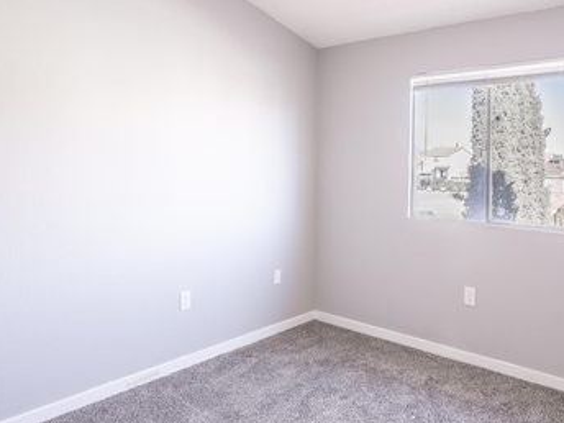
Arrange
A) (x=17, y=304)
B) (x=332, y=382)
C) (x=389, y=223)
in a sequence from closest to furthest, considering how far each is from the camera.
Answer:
(x=17, y=304), (x=332, y=382), (x=389, y=223)

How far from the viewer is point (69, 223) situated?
2532 millimetres

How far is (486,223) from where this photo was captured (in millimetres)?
2984

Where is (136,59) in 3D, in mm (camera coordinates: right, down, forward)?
(-823, -876, 2684)

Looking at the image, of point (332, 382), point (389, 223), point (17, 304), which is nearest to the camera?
point (17, 304)

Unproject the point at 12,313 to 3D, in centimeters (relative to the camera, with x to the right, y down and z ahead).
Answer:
(-127, 47, 239)

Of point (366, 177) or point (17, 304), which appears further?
point (366, 177)

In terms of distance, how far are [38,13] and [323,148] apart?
2.21m

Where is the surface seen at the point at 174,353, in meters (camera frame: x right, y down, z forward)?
(-0.65, 0.85, 3.05)

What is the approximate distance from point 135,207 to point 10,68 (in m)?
0.94

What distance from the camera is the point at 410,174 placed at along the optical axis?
334 cm

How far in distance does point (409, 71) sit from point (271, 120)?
1.06 meters

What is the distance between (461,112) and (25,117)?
258cm

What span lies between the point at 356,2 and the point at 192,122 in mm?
1307

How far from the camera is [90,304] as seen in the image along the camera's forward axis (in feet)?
8.71

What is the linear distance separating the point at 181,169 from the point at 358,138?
54.7 inches

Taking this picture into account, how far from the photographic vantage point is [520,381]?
2854 mm

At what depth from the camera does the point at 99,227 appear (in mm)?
2638

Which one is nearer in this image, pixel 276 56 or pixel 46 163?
pixel 46 163

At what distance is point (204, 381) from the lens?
2.90 meters

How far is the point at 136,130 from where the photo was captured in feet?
8.96

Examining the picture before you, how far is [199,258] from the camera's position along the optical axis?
3.13 m

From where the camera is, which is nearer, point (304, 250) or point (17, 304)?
point (17, 304)
